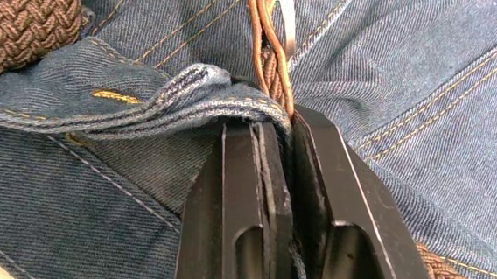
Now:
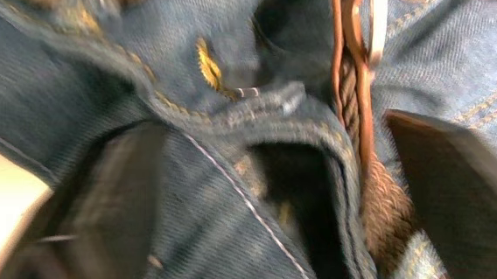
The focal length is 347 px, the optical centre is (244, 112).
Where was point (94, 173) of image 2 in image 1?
on the gripper
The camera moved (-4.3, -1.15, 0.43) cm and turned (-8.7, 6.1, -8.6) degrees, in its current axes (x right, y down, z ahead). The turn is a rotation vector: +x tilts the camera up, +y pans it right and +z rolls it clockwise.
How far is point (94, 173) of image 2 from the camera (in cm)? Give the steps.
Match in image 1: it moves with the camera, so can't triangulate
Depth by eye ≈ 6.5 cm
